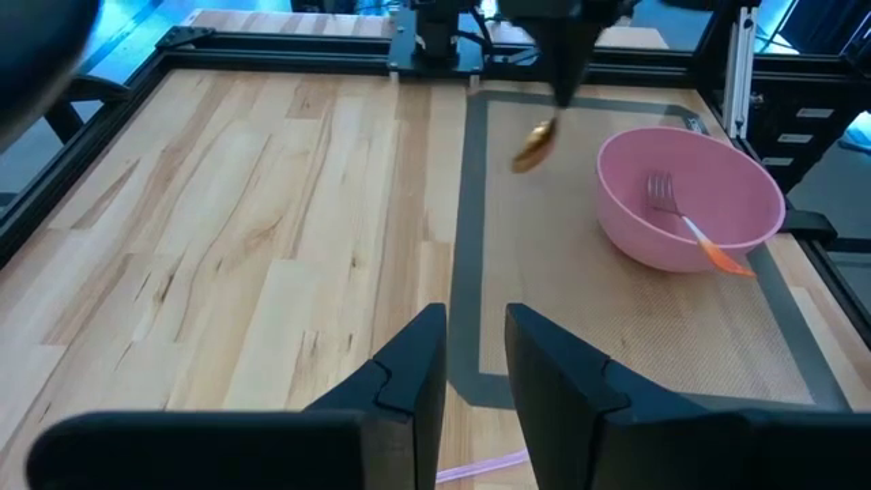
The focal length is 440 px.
Would the pink bowl at 727,192 need to move right or left in this photo to end up aligned with the gripper?
left

What 3D move in camera directions (left/right, up/down, forward/back) takes the pink bowl at 727,192 to the position of the silver fork at 660,188?
left: 4.6 centimeters / up: 0.8 centimeters / forward: 3.2 centimeters

